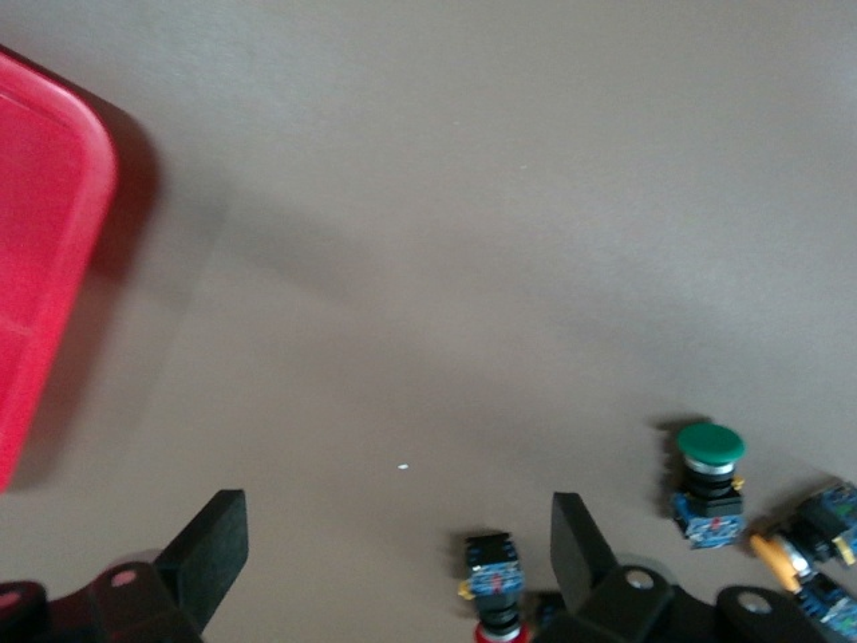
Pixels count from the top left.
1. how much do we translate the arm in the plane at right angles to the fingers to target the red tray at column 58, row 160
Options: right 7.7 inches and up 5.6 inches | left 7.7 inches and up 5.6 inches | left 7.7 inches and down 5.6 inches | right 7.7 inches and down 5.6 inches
left 7.7 inches and up 5.6 inches
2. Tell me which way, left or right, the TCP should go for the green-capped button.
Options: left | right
right
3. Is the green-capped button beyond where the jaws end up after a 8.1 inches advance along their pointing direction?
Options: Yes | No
No
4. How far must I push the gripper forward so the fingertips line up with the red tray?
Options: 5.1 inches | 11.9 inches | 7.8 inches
5.1 inches
